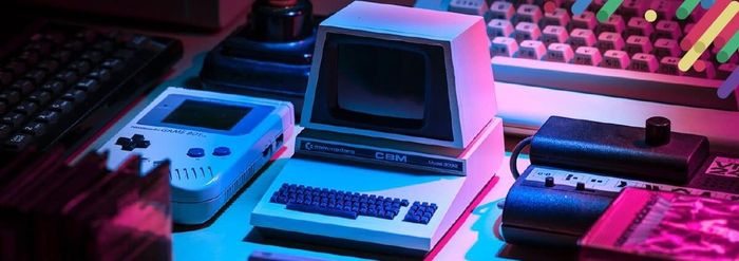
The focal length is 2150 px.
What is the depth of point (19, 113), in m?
1.598
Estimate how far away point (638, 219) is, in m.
1.331
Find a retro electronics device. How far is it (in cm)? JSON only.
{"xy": [203, 144], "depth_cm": 154.9}
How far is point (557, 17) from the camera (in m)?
1.704
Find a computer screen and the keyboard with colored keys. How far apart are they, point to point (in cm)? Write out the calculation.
Computer screen: pixel (383, 86), depth ≈ 153.4 cm
Keyboard with colored keys: pixel (349, 204), depth ≈ 147.4 cm
Offset in the image plane ≈ 8.6 cm
Depth offset = 153.4 - 147.4 = 6.0 cm
Straight-line distance = √(offset in the image plane² + depth offset²) = √(8.6² + 6.0²) = 10.5 cm
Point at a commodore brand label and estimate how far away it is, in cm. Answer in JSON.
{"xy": [381, 156], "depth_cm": 152.8}
